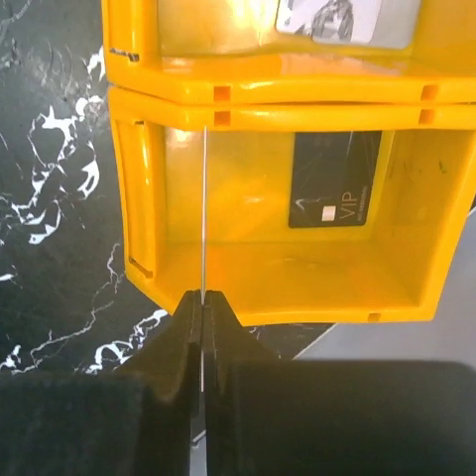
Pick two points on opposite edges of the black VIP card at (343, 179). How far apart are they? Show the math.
Real span: about 5.3 cm
Opposite edges: (292, 179), (373, 179)
Span in pixels = 373 - 292 = 81 px
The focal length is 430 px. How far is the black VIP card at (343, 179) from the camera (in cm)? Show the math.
Depth = focal length * real span / span in pixels = 430 * 5.3 / 81 = 28.1 cm
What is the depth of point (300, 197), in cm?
28.4
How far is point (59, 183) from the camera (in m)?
0.28
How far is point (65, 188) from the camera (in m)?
0.28
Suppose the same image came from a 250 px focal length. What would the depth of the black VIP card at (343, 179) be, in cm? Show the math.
Depth = focal length * real span / span in pixels = 250 * 5.3 / 81 = 16.4 cm
